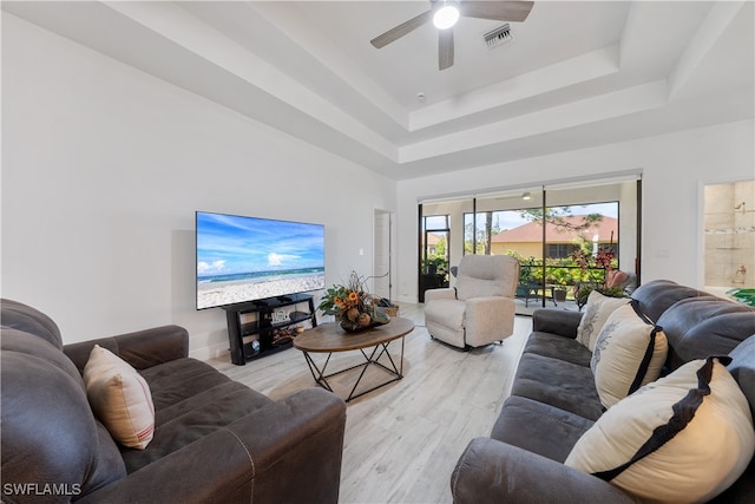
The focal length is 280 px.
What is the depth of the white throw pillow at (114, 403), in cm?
95.1
